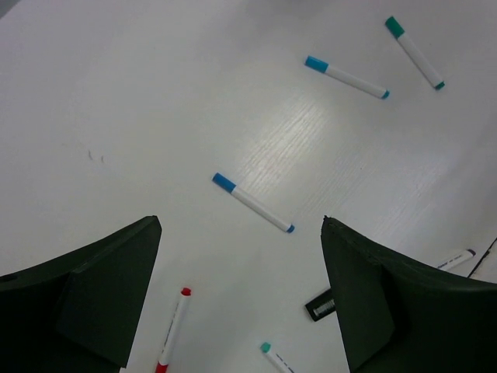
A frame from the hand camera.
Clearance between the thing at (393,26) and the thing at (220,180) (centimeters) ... 27.8
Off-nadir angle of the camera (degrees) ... 6
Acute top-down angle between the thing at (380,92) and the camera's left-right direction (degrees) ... 25
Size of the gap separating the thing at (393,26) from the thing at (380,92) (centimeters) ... 6.0
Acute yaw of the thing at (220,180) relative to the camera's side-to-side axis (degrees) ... 36
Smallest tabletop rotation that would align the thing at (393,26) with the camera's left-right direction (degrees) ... 54
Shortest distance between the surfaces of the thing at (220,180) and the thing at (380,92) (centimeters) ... 19.0
